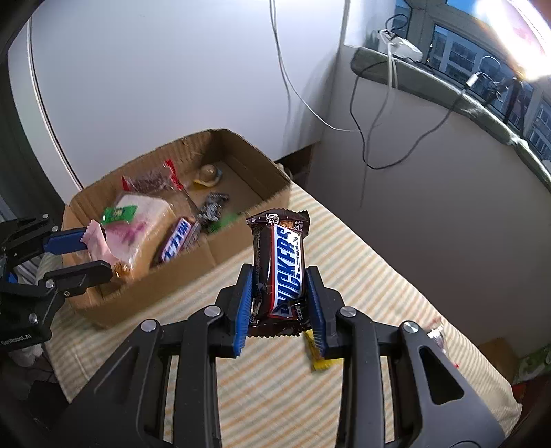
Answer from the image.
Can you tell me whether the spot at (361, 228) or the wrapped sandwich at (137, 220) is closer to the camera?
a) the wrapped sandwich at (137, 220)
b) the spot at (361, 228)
a) the wrapped sandwich at (137, 220)
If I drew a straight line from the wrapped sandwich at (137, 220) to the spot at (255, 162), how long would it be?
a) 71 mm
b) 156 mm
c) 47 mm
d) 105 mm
b) 156 mm
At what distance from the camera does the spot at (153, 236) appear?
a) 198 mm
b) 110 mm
a) 198 mm
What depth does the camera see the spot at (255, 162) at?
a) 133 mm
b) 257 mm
b) 257 mm
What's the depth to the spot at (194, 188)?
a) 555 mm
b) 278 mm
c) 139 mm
b) 278 mm
